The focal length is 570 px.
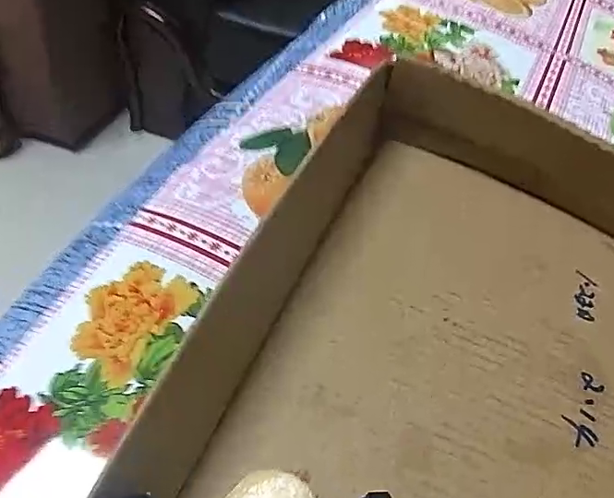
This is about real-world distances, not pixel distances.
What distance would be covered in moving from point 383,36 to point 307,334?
20.2 centimetres

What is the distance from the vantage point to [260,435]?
150mm

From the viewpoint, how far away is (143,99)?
4.494ft

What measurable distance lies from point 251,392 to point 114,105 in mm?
1409

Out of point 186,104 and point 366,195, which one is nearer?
point 366,195

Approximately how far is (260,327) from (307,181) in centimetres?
4.7

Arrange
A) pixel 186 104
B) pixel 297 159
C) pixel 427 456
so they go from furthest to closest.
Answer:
pixel 186 104 > pixel 297 159 > pixel 427 456

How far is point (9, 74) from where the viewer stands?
1.23 metres

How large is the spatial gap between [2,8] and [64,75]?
0.23 meters

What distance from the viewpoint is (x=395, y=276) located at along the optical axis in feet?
0.63

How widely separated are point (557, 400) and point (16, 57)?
1.36m

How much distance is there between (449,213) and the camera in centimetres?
21.4

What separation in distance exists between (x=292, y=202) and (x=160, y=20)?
3.832ft

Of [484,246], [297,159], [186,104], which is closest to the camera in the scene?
[484,246]

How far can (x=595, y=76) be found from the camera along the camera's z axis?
30.9 centimetres

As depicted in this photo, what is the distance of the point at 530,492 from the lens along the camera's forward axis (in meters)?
0.14

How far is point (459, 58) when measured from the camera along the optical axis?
11.79 inches

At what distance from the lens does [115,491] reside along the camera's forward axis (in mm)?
109

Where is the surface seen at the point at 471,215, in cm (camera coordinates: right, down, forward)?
(6.3, -1.5, 21.4)

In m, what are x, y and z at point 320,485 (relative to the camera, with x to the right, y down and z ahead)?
(0.004, 0.062, 0.142)

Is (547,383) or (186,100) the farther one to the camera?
(186,100)

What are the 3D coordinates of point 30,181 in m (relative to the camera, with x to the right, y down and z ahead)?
(-0.692, -0.197, 1.331)

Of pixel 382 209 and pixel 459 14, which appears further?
pixel 459 14
